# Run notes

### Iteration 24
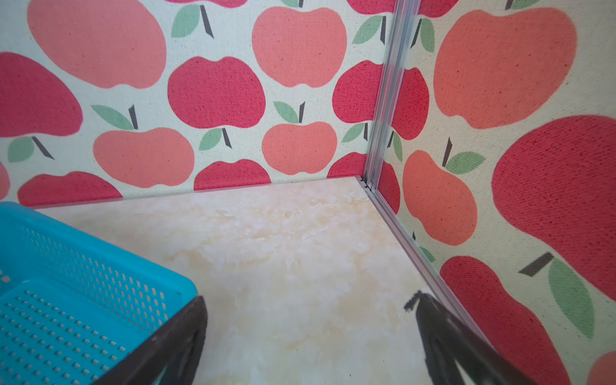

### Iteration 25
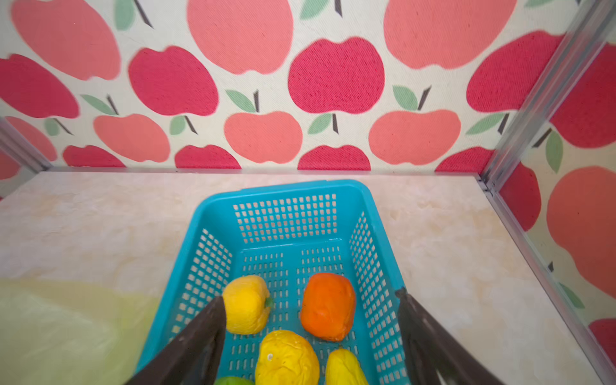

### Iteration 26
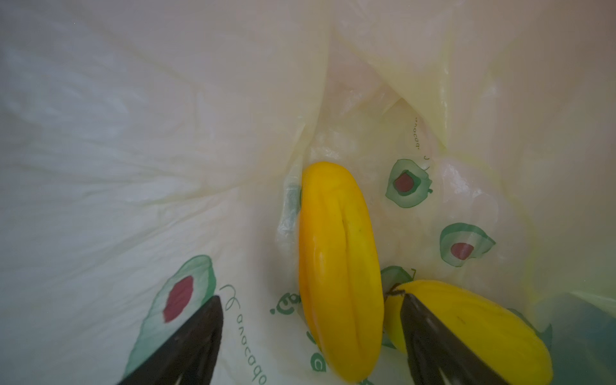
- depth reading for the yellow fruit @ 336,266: 12 centimeters
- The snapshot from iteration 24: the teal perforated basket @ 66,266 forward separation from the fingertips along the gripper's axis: 14 centimeters
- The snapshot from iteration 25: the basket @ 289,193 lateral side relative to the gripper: left
